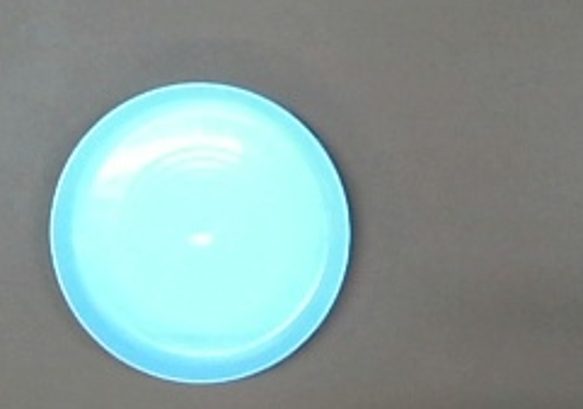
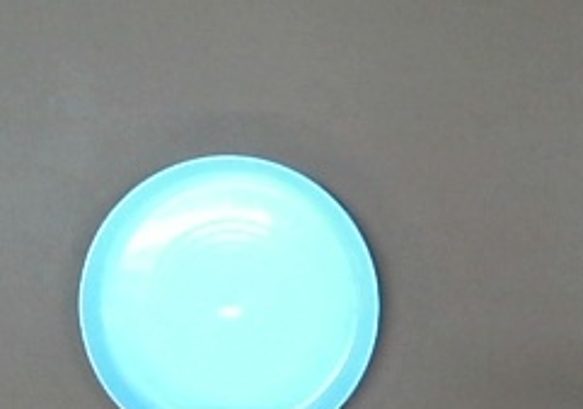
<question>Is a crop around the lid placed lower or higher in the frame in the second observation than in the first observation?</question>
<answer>Lower.</answer>
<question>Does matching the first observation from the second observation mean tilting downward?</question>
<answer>Yes.</answer>
